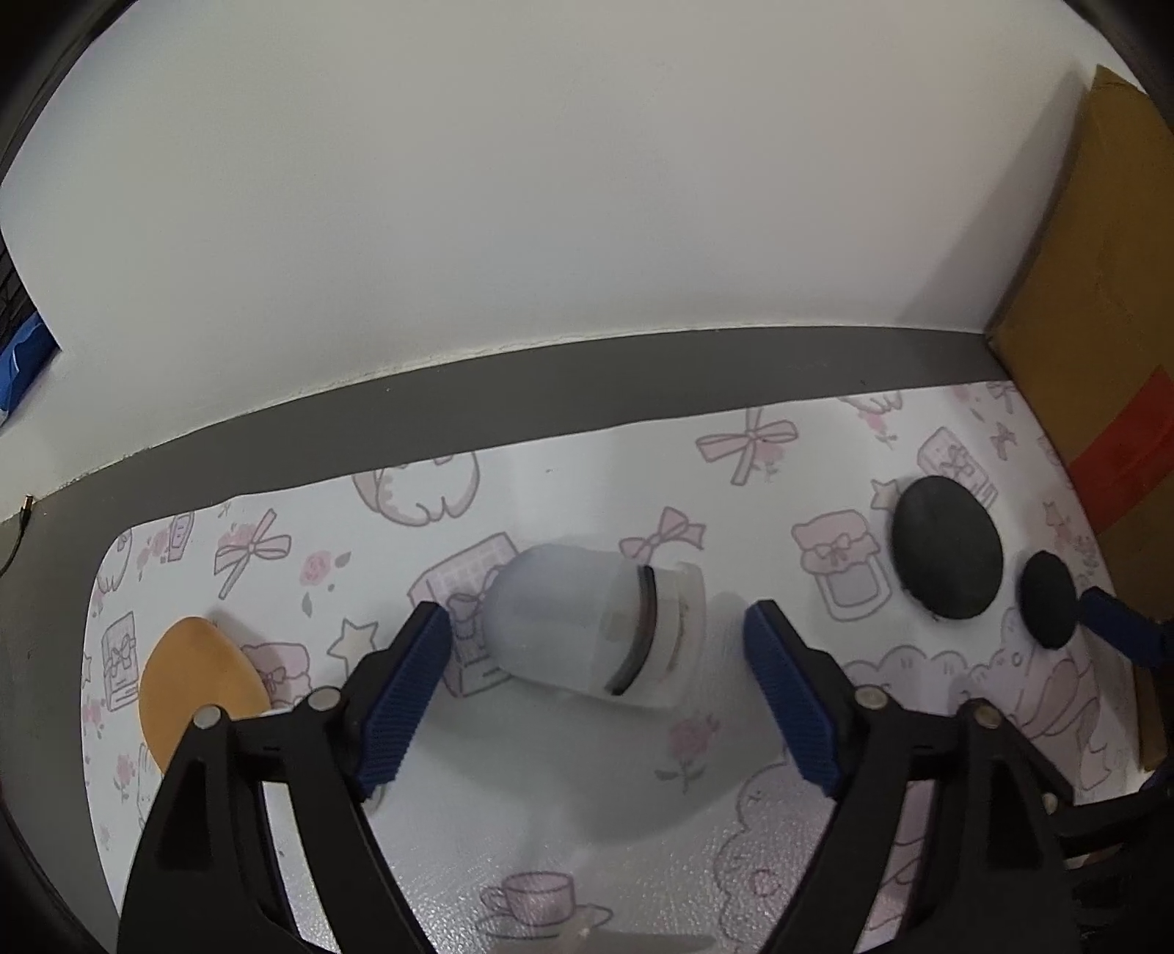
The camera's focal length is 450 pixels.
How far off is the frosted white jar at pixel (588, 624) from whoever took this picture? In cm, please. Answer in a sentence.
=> In camera coordinates, the frosted white jar at pixel (588, 624) has a depth of 10 cm.
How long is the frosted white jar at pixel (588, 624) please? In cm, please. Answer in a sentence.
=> Lengthwise, the frosted white jar at pixel (588, 624) comes in at around 6 cm.
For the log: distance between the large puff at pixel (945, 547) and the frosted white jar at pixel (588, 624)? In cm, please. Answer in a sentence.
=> The large puff at pixel (945, 547) and the frosted white jar at pixel (588, 624) sit about 12 cm from each other.
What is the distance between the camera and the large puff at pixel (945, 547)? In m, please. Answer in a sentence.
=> The estimated depth of the large puff at pixel (945, 547) from the camera is 0.11 m.
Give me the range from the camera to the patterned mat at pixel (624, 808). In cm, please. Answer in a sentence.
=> The patterned mat at pixel (624, 808) sits 9 cm from the camera.
